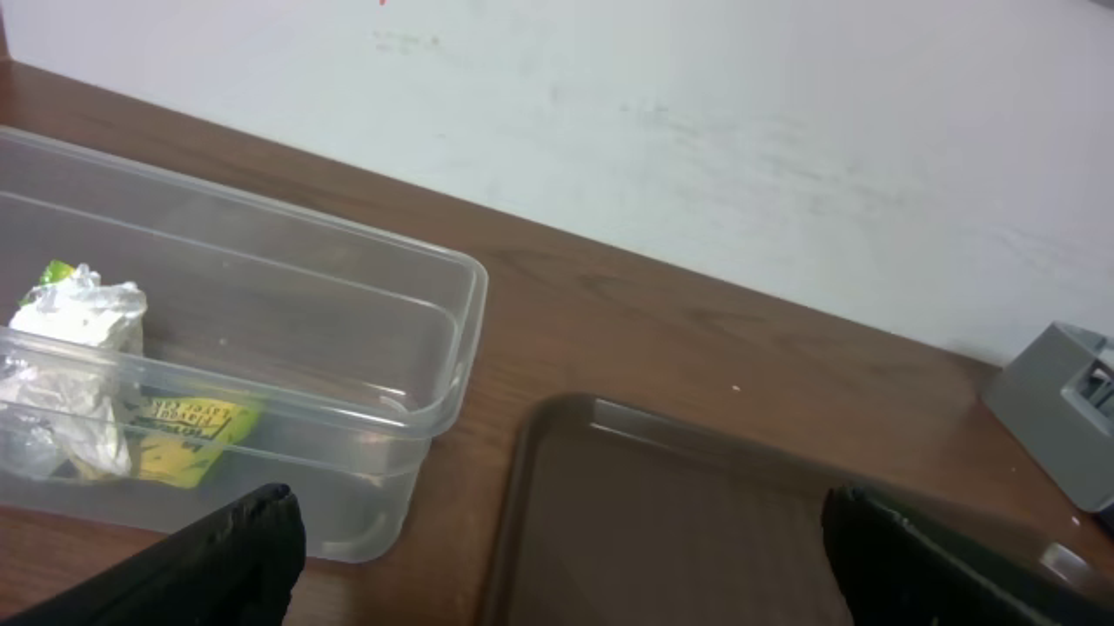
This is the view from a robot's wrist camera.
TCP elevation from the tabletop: 16 centimetres.
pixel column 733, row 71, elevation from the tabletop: 20 centimetres.
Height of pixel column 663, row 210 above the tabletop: 5 centimetres.
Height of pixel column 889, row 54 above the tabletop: 26 centimetres.
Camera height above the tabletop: 24 centimetres.
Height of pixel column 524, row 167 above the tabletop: 5 centimetres.
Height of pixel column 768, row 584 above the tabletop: 0 centimetres.
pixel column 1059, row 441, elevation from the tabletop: 3 centimetres.
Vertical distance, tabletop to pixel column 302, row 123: 3 centimetres.
